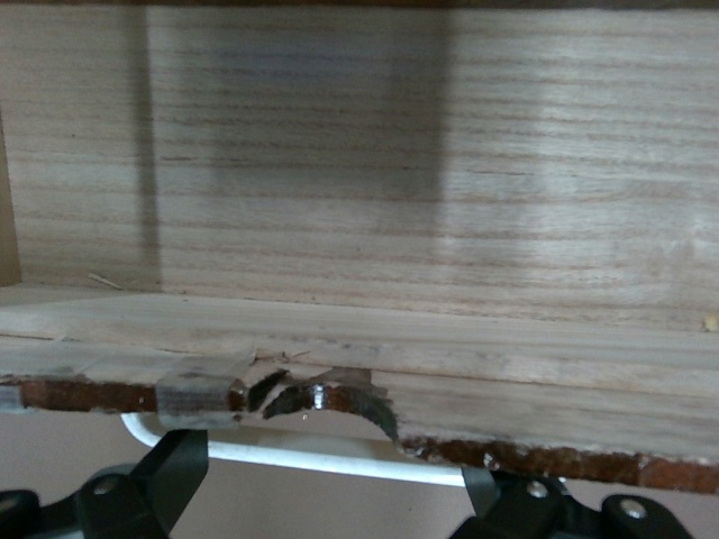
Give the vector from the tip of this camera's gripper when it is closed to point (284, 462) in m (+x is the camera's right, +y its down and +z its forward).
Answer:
(-0.023, 0.017, 0.019)

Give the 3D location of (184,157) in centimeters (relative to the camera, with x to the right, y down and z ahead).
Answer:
(-7.0, -4.6, 17.1)

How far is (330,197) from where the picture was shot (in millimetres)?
169

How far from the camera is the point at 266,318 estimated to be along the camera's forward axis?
15.2 centimetres

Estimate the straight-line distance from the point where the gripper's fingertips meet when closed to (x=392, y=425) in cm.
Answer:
7.8

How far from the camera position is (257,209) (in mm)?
173

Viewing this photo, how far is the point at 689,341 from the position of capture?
0.491ft

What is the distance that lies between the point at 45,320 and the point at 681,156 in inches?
8.82

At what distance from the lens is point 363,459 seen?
0.182 meters

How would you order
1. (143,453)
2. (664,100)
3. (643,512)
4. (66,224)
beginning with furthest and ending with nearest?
(143,453) > (66,224) > (664,100) > (643,512)

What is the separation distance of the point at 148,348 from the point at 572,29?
17.2 centimetres

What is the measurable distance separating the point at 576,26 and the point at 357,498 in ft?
1.044

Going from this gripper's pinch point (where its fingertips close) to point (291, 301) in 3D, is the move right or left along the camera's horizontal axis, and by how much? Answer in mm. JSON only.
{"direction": "left", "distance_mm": 19}

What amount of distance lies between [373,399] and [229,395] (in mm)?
33

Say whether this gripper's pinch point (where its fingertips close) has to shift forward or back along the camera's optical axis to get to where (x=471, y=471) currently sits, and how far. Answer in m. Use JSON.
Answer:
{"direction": "back", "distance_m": 0.025}

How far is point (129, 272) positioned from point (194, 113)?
7.2 centimetres

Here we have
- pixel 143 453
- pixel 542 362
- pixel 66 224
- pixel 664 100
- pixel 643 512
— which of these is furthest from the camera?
pixel 143 453

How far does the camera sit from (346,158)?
0.542 ft

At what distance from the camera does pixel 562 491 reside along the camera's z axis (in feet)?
0.345

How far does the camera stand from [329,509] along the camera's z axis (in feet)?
1.081

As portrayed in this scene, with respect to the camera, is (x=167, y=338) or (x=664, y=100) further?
(x=664, y=100)

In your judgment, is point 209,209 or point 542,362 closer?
point 542,362

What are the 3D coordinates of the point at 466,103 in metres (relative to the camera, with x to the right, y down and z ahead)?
(0.038, -0.062, 0.157)

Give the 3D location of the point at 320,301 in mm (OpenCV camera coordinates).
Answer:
(-17, 11, 177)

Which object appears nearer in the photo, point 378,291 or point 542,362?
point 542,362

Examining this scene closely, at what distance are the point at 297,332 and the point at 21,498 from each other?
0.075 meters

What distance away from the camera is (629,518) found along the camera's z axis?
0.306 ft
